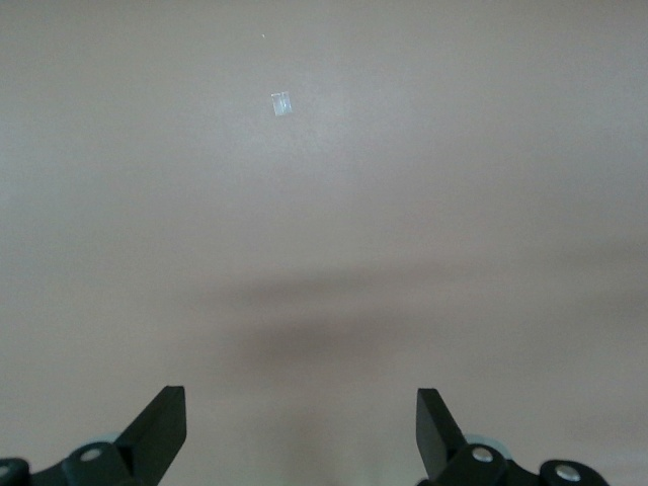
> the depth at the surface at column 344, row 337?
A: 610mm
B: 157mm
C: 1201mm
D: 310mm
A
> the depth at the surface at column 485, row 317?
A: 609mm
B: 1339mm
A
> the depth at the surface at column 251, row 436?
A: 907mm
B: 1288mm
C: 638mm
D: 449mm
C
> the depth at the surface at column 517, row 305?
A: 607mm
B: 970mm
A
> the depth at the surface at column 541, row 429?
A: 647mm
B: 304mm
A
